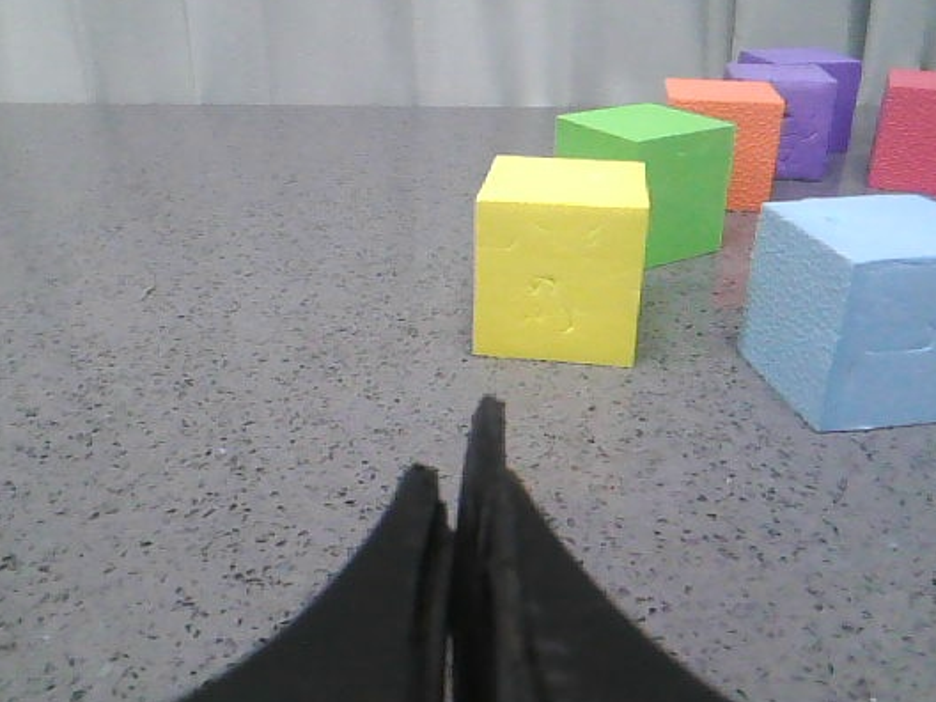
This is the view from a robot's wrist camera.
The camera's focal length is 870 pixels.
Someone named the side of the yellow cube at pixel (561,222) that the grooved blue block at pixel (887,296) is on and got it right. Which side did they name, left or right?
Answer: Right.
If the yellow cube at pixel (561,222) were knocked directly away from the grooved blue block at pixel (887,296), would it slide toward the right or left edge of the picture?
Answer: Left.
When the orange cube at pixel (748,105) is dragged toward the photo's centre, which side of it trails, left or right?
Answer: Right.
